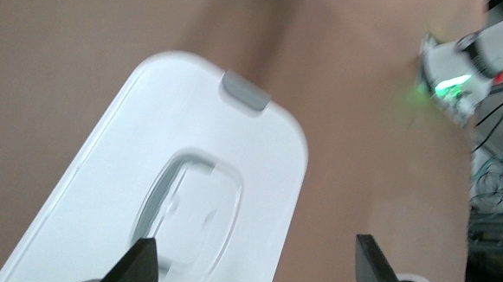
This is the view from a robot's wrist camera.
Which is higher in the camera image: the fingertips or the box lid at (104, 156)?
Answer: the box lid at (104, 156)
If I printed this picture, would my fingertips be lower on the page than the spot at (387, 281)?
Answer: no
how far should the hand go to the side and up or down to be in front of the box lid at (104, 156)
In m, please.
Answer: 0.160 metres to the left, 0.009 metres up
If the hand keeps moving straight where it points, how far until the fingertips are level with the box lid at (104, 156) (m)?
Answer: 0.160 metres
